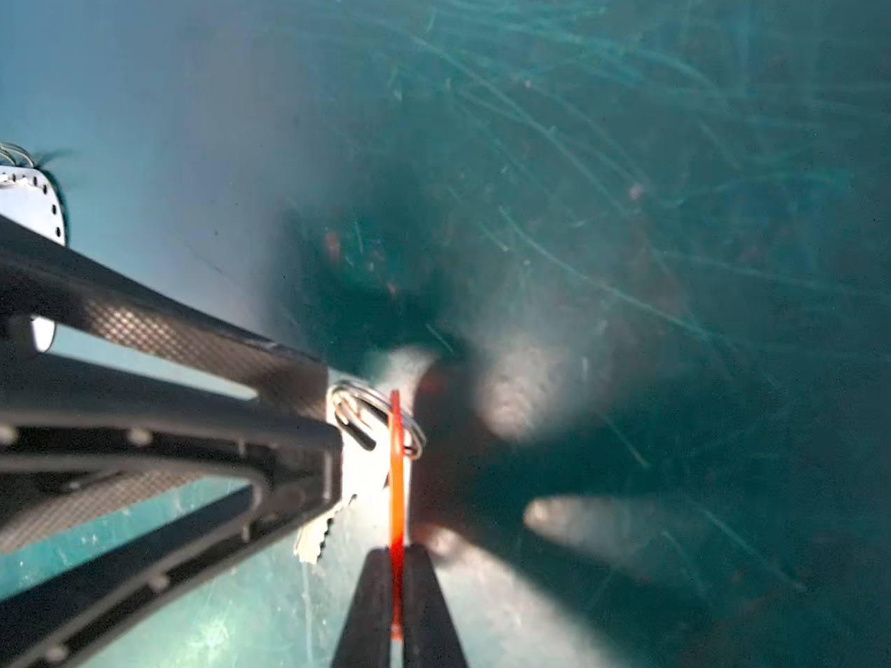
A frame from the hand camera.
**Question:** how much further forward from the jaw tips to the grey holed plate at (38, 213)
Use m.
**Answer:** Estimated 0.133 metres.

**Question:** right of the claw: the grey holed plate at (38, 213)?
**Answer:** no

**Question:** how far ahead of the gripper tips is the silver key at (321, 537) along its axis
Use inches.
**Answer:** Roughly 1.0 inches.

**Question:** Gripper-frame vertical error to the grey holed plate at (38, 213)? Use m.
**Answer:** It's 0.028 metres up in the gripper's frame.

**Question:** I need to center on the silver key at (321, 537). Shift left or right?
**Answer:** From what I can see, left.

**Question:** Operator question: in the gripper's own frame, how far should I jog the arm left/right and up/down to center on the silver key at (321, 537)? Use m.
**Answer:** Move 0.018 metres left and 0.025 metres down.

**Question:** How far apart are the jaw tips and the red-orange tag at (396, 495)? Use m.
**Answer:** roughly 0.015 metres

